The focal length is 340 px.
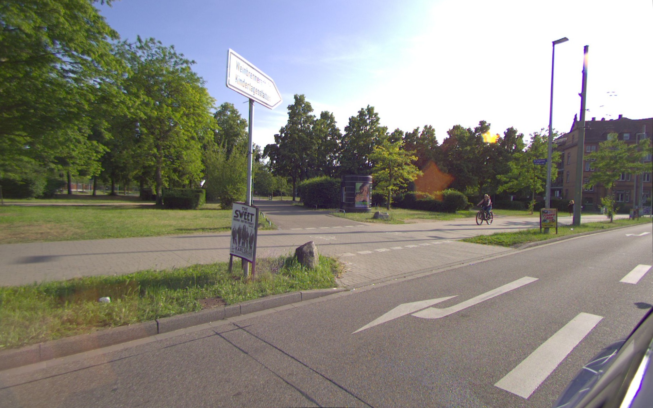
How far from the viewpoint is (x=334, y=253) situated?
8012mm

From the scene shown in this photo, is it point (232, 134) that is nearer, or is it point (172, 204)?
point (172, 204)

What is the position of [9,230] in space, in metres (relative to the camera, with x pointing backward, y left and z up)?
(-9.52, 8.81, -0.82)

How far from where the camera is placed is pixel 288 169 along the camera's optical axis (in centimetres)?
5168

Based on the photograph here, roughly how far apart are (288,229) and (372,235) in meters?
3.00

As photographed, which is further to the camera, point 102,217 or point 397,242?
point 102,217

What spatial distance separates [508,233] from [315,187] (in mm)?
16831

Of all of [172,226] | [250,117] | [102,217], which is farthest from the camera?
[102,217]

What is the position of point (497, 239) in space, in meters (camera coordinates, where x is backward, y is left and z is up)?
(-12.49, -6.49, -1.39)

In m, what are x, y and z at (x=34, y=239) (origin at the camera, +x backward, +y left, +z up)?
(-7.99, 6.80, -0.91)

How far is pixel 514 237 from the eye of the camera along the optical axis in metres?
12.6

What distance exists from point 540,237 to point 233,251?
12.7 m

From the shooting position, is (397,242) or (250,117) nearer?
(250,117)

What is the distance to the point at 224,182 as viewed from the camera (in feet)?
79.9

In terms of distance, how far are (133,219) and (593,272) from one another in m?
15.0

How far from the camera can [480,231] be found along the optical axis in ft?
48.9

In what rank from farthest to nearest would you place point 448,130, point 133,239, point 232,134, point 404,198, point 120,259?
point 448,130 → point 232,134 → point 404,198 → point 133,239 → point 120,259

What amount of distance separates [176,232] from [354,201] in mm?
15363

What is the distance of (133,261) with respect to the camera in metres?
6.27

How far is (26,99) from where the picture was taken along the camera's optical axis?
898 cm

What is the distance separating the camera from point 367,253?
8504 mm

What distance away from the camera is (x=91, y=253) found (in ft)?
22.1

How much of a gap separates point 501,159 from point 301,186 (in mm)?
34214
